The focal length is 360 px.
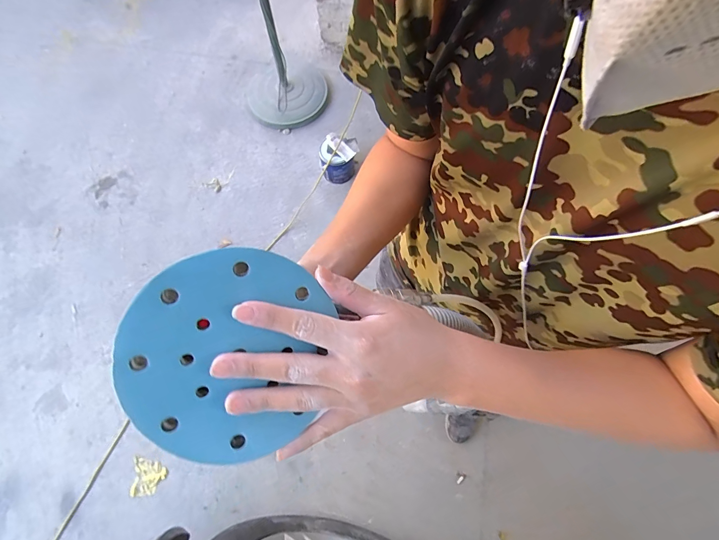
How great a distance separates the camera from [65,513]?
1203 mm

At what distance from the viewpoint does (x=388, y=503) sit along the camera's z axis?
1.195 meters

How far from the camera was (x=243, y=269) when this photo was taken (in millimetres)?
250

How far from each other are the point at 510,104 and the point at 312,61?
6.211ft

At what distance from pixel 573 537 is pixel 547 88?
1.509 m

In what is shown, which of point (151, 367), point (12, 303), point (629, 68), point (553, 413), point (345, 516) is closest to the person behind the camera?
point (629, 68)

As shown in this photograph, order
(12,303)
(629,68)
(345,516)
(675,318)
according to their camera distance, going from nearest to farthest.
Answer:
(629,68) → (675,318) → (345,516) → (12,303)

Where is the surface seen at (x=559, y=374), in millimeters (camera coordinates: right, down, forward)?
(170, 89, 304)

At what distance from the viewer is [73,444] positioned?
4.179 feet

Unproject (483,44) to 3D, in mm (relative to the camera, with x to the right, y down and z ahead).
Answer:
(80, -145, 230)

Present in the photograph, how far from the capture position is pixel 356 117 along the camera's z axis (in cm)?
162.9

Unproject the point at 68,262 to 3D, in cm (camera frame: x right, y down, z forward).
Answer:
(-122.0, -3.2, 149.8)

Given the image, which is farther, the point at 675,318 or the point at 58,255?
the point at 58,255

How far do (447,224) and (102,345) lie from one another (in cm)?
152.6

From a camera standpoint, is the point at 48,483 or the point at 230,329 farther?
the point at 48,483

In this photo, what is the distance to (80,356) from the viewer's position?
1369 mm

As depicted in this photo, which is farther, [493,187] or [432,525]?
[432,525]

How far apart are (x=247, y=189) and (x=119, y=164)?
59.5 centimetres

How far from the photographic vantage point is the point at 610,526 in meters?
1.213

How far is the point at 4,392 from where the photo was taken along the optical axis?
132.2 centimetres

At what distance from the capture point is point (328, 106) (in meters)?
1.736

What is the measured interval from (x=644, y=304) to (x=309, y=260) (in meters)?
0.298

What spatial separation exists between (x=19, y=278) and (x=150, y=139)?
2.603 ft
